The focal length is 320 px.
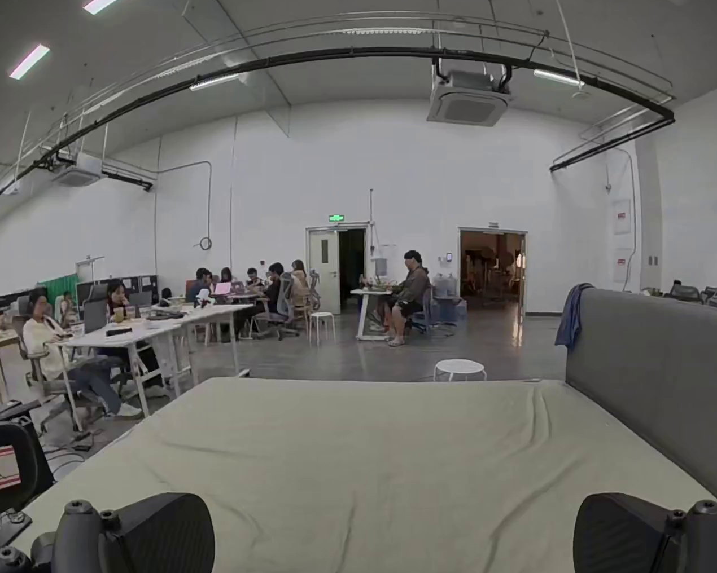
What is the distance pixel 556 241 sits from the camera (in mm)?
6889

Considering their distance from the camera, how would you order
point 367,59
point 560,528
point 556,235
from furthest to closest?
point 556,235 → point 367,59 → point 560,528

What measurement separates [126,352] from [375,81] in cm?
687.0

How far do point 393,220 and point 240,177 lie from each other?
4.015 meters

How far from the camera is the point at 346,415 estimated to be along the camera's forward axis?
3.966ft

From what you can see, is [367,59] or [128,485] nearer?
[128,485]

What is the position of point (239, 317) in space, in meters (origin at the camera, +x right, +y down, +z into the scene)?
(-2.030, 0.481, 5.243)

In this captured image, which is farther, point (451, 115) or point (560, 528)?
point (451, 115)

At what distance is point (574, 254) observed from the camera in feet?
22.475

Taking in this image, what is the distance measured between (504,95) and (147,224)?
9.077 m

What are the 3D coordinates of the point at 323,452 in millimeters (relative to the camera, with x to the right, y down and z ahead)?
(-122, 526, 933)

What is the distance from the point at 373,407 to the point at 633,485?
1.030m

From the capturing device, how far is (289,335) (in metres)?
5.378

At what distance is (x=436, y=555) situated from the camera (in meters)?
0.481

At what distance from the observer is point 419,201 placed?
7218 mm

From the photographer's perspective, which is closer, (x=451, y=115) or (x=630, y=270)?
(x=451, y=115)

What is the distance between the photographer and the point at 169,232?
7927mm

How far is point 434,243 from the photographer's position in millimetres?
7240

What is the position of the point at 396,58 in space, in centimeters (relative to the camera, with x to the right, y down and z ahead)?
(59.9, -458.4, 542.6)

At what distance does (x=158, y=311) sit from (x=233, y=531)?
2352mm

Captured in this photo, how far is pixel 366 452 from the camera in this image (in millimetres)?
926

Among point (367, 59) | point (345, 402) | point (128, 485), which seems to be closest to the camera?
point (128, 485)

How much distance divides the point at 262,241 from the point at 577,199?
7895 mm
